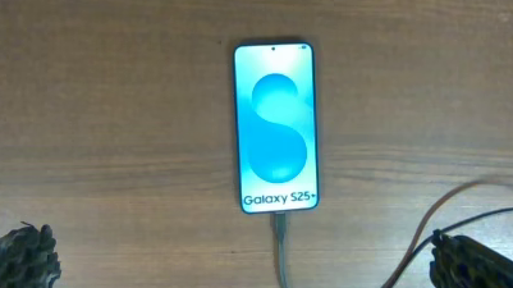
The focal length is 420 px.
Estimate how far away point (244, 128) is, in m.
0.387
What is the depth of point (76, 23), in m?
0.372
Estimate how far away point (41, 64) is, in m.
0.370
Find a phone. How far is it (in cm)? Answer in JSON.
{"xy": [275, 118], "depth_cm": 38.9}
